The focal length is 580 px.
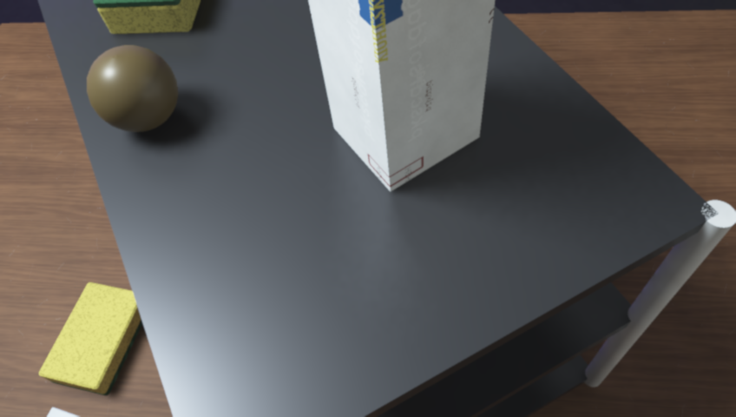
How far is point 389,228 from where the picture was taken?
1.133 feet

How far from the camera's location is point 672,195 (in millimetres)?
342

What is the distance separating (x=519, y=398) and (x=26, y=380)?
529 millimetres

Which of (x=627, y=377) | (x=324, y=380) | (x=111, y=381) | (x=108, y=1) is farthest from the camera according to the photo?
(x=111, y=381)

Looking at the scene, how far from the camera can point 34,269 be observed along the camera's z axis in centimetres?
71.8

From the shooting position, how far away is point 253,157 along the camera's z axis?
0.384 meters

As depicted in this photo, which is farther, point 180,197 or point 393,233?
point 180,197

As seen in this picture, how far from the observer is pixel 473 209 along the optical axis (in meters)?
0.348

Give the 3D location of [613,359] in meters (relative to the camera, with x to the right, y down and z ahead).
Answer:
(0.217, 0.134, 0.515)

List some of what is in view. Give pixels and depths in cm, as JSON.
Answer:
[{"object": "ball", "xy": [132, 89], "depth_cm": 36.3}, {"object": "sponge", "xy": [95, 340], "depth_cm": 62.9}]

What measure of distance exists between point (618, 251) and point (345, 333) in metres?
0.158

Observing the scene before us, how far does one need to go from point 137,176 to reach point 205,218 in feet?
0.205

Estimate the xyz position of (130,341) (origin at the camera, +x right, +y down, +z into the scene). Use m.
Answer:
(-0.265, 0.149, 0.648)

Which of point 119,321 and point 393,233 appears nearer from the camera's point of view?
point 393,233

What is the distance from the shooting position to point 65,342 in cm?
63.0

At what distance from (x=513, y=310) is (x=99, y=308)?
1.675 ft

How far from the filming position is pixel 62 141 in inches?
32.81

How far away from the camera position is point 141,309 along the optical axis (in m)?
0.330
